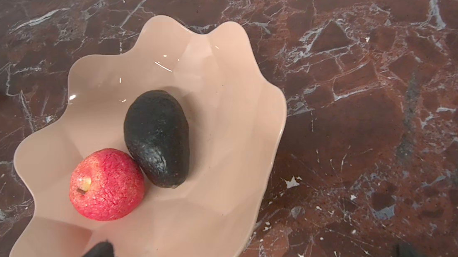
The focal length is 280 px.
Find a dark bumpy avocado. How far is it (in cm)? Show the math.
Location: (155, 122)
Edges: (124, 140), (188, 137)
Apparent size = √((188 - 124)² + (140 - 137)²) = 64 px
Real size ≈ 5.6 cm
Distance = focal length × real size / apparent size = 280 × 5.6 / 64 = 24.5 cm
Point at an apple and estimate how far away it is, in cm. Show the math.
Location: (106, 188)
Edges: (86, 157), (125, 215)
Apparent size = √((125 - 86)² + (215 - 157)²) = 70 px
Real size ≈ 5.8 cm
Distance = focal length × real size / apparent size = 280 × 5.8 / 70 = 23.2 cm
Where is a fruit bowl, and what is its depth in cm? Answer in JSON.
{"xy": [186, 233], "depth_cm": 23.5}
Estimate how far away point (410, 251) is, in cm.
8.6
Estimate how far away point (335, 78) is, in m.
0.29
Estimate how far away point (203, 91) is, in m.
0.30
